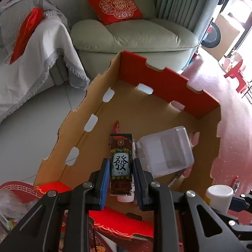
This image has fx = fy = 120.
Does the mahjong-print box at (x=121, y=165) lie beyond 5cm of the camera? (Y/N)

Y

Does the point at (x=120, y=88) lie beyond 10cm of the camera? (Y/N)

Y

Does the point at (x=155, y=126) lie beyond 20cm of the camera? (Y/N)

Y

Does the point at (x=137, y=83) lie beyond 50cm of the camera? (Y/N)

N

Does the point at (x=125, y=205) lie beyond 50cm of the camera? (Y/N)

N

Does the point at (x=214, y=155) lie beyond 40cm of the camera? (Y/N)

N

